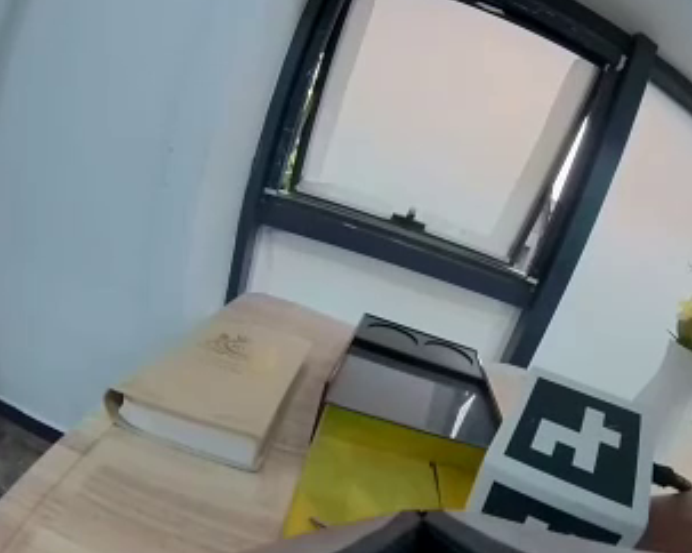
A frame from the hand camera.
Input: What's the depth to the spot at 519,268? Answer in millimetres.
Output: Its depth is about 1070 millimetres.
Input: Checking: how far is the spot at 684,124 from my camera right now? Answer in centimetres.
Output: The spot at 684,124 sits about 84.8 centimetres away.
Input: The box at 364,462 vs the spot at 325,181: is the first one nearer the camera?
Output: yep
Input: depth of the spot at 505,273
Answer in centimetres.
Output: Approximately 99.2 centimetres.
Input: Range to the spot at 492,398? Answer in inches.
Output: That's 15.5 inches.
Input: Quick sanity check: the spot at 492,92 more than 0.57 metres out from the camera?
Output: yep
